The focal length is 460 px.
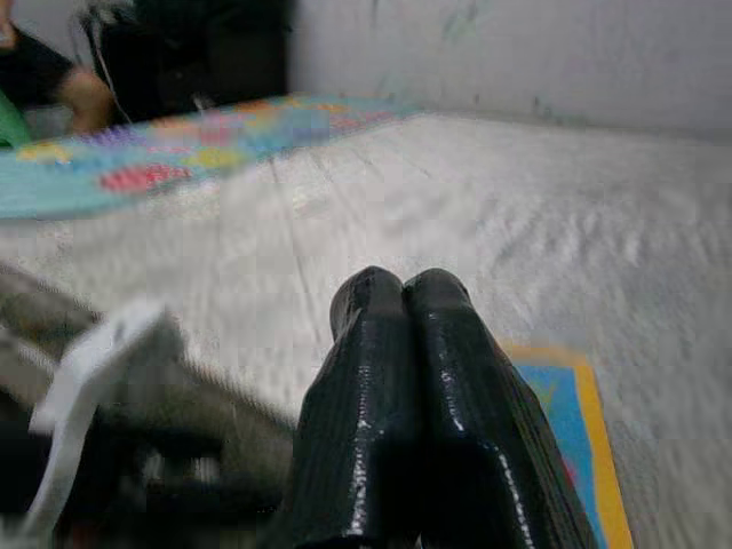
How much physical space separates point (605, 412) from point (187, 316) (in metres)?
0.369

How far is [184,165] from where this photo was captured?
3.070ft

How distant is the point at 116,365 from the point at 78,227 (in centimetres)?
55.3

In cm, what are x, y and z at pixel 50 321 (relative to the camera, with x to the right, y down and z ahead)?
(-32.6, 5.4, 47.7)

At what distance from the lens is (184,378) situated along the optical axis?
37.6cm

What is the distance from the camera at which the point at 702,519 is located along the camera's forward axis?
0.884ft

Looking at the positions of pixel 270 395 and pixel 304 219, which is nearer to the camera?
pixel 270 395

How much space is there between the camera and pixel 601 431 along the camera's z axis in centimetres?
31.7

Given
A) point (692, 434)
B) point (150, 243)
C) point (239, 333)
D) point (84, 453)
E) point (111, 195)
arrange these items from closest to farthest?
point (84, 453) < point (692, 434) < point (239, 333) < point (150, 243) < point (111, 195)

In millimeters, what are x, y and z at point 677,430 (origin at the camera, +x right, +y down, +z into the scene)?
(217, 113, 328)

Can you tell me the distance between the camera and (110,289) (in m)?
0.500

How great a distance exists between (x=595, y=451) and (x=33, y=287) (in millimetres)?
564

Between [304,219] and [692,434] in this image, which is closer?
[692,434]

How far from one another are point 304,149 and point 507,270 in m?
0.659

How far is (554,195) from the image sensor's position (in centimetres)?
79.3

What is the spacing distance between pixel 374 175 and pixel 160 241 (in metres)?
0.413

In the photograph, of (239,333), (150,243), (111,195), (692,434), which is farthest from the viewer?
(111,195)

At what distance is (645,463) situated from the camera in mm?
301

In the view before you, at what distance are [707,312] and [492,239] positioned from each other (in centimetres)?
24.5

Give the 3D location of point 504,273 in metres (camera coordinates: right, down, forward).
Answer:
(0.156, 0.005, 0.532)

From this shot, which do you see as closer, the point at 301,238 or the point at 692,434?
the point at 692,434

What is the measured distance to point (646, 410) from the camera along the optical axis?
1.130ft

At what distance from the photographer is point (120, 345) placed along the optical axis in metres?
0.218
